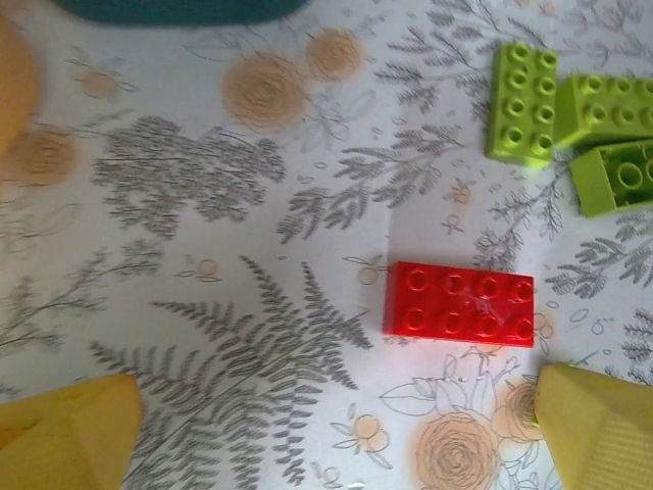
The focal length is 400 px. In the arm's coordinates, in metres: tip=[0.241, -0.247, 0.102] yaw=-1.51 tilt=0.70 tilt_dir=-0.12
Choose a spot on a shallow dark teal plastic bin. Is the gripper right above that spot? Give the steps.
Shallow dark teal plastic bin: at (194, 17)
Going straight down, the gripper lands at: (308, 367)
Offset right in the image: about -0.055 m
Offset up in the image: about 0.161 m
Image right, in the arm's axes = (cos(yaw), sin(yaw)) = (cos(-1.51), sin(-1.51)) = (0.061, -0.998)
Image up, in the arm's axes = (-sin(yaw), cos(yaw)) = (0.998, 0.061)
Move = offset right * image right + offset up * image up = -0.055 * (0.061, -0.998) + 0.161 * (0.998, 0.061) = (0.157, 0.065) m
Target = tip + move = (0.241, -0.247) + (0.157, 0.065) = (0.398, -0.182) m
Length of the move = sqrt(0.157^2 + 0.065^2) = 0.170 m
Lined up (within 0.02 m)? 0.170 >= 0.02, so no
